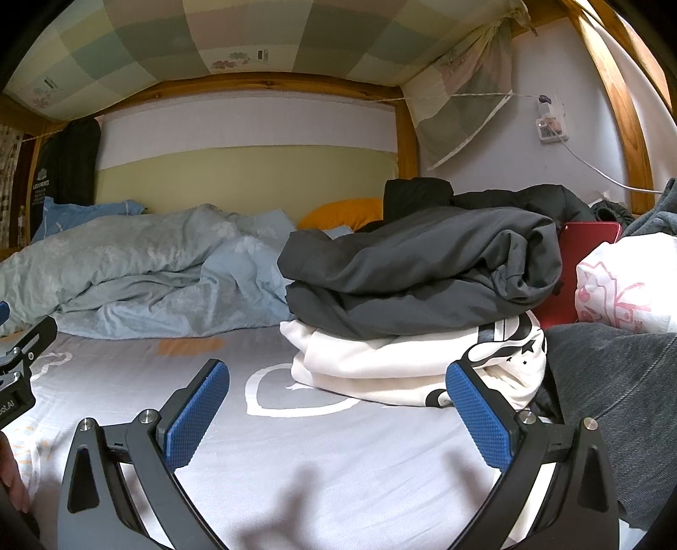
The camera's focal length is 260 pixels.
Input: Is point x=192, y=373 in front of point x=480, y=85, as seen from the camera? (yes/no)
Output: Yes.
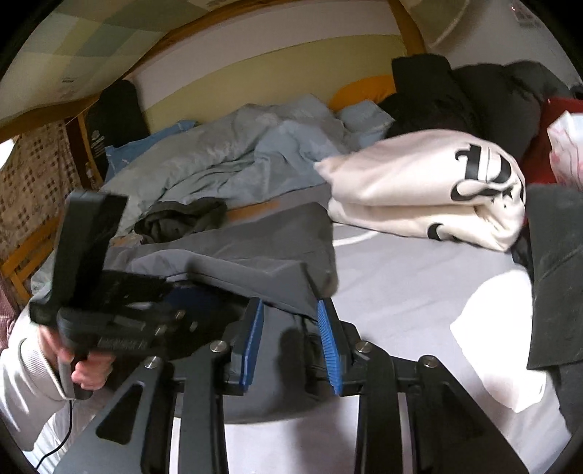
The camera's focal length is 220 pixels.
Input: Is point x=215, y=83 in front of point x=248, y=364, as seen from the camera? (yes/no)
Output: No.
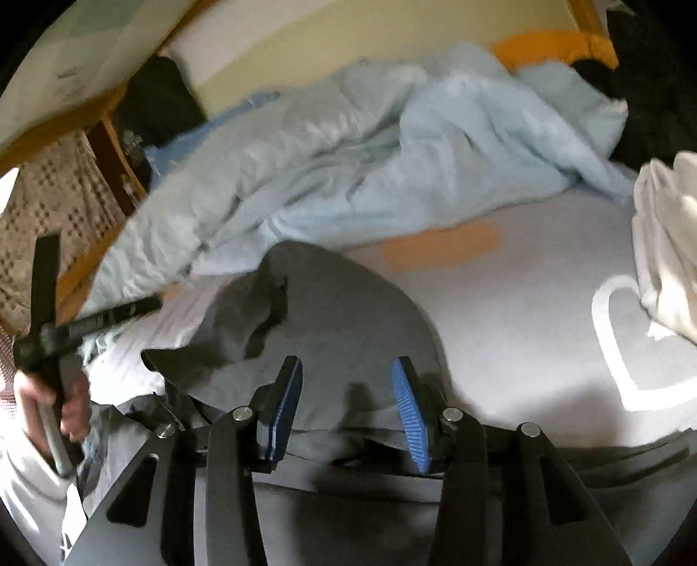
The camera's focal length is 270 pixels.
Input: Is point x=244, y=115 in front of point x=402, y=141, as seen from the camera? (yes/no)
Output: No.
